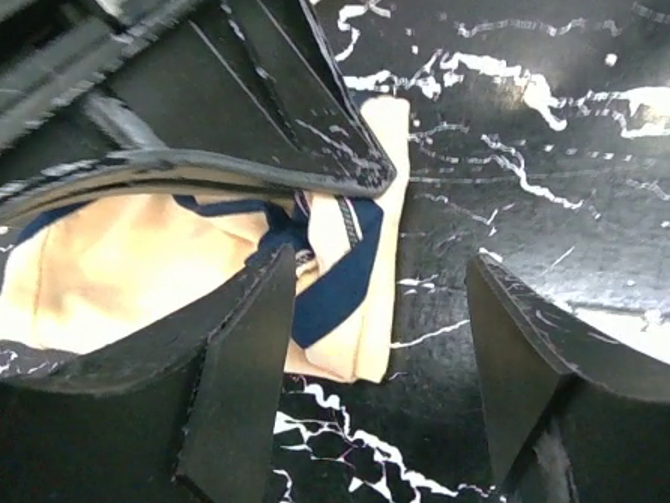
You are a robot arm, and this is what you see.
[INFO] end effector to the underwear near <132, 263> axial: 36 mm
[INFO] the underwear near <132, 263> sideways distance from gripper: Left by 91 mm
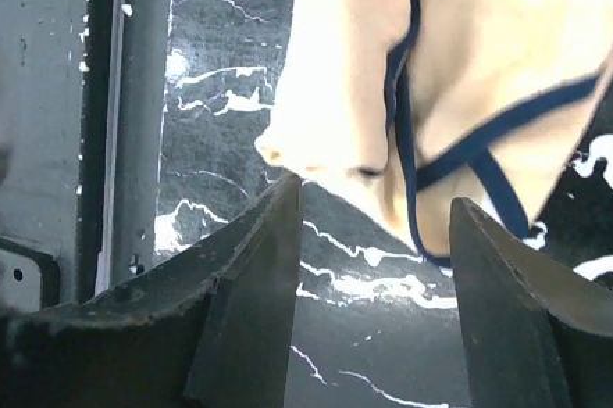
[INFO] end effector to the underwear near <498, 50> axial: 56 mm
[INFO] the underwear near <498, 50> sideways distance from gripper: Right by 41 mm
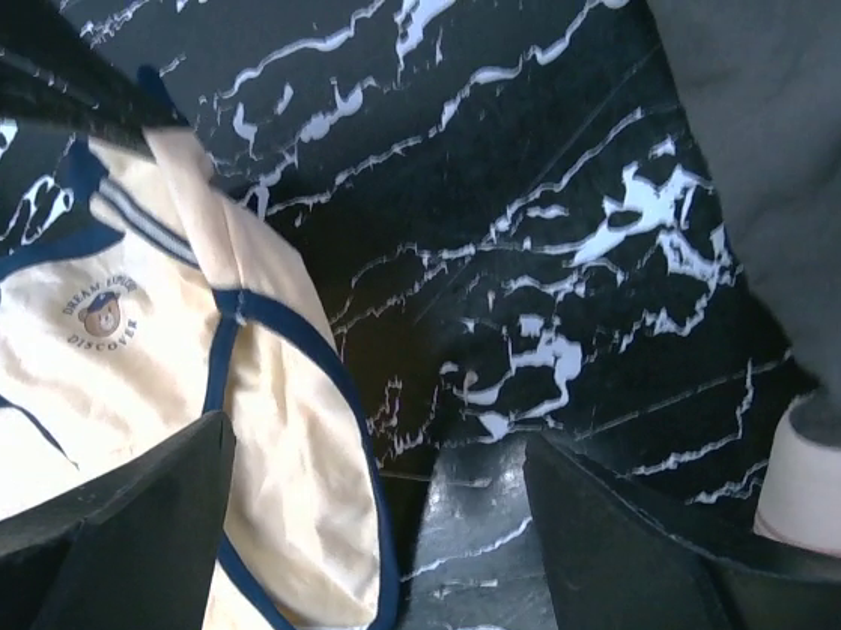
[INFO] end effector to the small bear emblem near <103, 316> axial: 100 mm
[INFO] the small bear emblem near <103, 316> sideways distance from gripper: Left by 117 mm
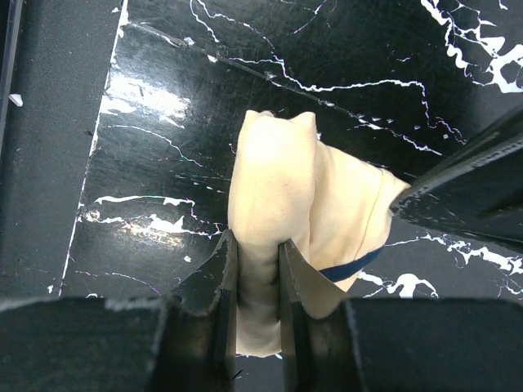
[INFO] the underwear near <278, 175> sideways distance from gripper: Right by 7 mm
